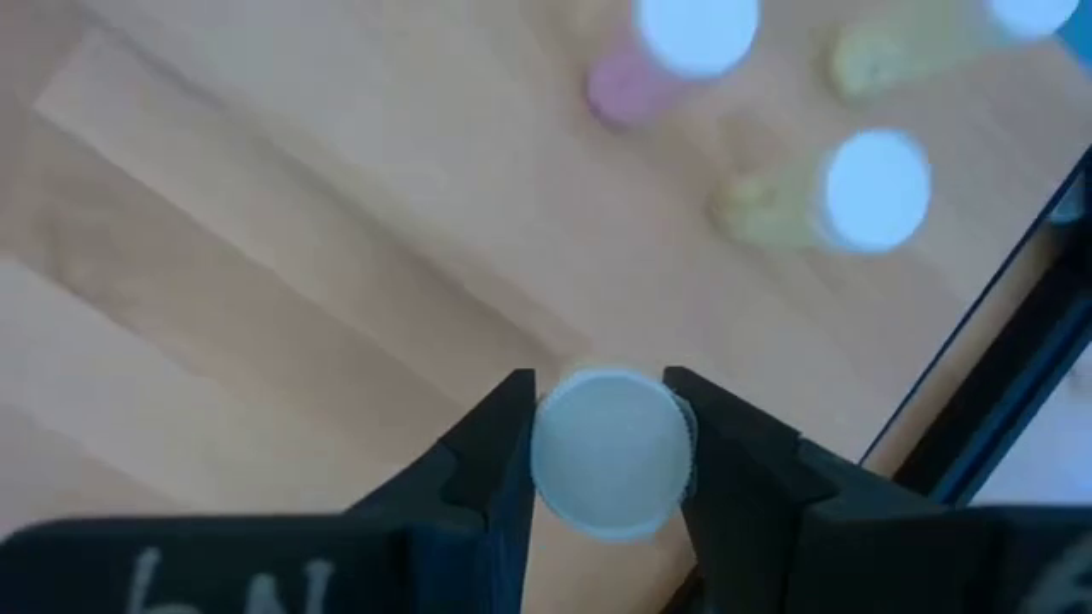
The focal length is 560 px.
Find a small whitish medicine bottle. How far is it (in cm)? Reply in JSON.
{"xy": [840, 203], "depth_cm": 12.3}
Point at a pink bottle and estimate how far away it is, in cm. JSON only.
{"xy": [685, 41], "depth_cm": 11.5}
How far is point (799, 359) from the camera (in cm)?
19.3
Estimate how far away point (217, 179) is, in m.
0.202
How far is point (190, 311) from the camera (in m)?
0.205
